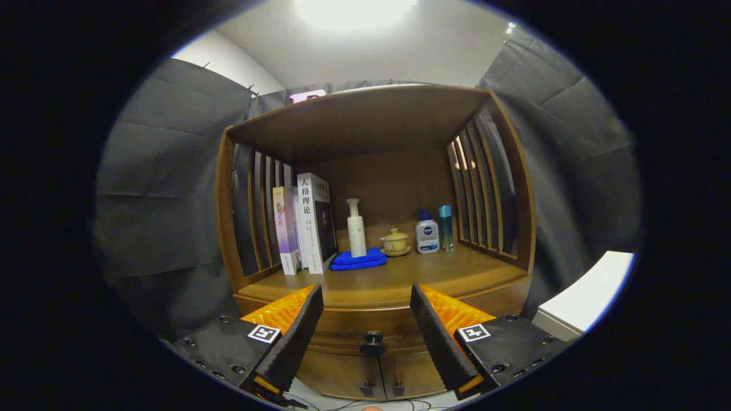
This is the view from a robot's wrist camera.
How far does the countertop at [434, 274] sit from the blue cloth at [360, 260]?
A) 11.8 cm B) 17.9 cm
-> B)
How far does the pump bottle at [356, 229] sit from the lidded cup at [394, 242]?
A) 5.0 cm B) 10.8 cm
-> B)
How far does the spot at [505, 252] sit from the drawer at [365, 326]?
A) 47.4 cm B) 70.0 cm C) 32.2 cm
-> C)
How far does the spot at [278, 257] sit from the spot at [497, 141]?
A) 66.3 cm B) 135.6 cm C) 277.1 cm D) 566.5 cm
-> B)
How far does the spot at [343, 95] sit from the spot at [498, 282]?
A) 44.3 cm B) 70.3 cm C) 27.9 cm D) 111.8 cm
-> A)
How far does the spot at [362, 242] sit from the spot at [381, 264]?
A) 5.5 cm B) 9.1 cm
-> B)
